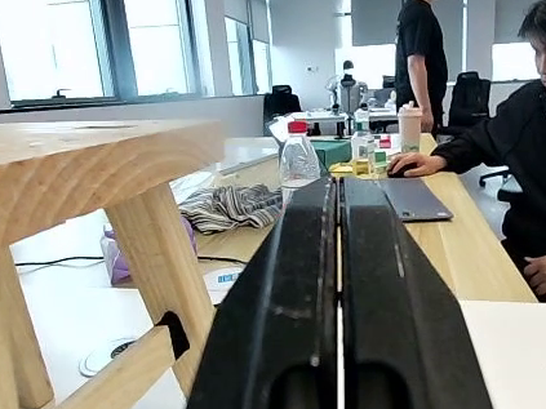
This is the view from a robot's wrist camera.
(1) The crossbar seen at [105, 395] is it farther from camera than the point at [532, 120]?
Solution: no
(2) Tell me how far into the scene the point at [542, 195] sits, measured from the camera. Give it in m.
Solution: 0.86 metres
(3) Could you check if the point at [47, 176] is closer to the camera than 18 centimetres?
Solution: yes
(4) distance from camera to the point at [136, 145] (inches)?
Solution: 7 inches
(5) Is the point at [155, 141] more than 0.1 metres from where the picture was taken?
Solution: yes
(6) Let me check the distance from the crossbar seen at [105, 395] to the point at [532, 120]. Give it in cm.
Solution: 102 centimetres
